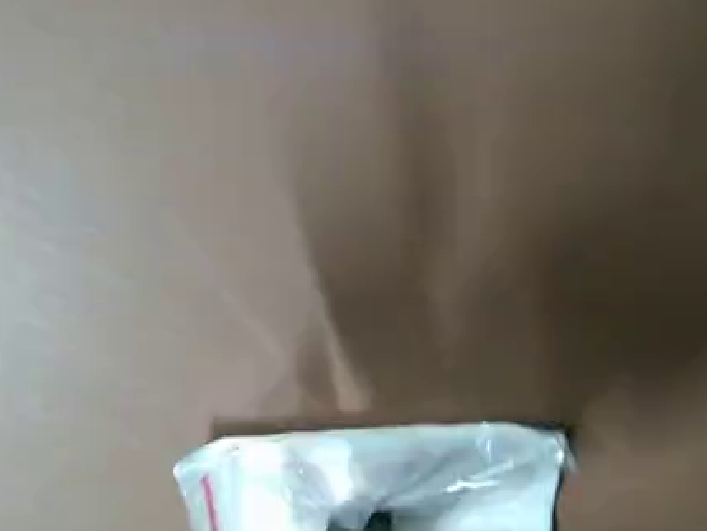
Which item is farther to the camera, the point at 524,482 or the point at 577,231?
the point at 524,482

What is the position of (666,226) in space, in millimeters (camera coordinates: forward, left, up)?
(125, -63, 8)

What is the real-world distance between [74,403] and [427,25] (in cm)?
11.2

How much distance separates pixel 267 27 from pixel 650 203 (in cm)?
7.8

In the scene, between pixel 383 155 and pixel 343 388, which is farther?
pixel 343 388

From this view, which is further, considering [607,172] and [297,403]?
[297,403]

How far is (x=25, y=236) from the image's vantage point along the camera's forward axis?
0.427 feet

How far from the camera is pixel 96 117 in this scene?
0.391 feet

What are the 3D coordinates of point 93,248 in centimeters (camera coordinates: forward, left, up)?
(13.1, 5.1, 0.3)

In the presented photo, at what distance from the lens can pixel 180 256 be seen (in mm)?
131

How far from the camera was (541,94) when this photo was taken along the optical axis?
11.4 cm

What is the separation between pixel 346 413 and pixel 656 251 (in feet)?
0.251

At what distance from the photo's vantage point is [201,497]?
0.155 m

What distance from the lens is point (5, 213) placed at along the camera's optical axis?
128 mm

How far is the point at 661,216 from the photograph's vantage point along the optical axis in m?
0.124

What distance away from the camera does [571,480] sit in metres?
0.155

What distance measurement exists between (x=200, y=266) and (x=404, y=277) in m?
0.041

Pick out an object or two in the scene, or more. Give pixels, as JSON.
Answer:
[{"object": "small clear packet", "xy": [381, 497]}]
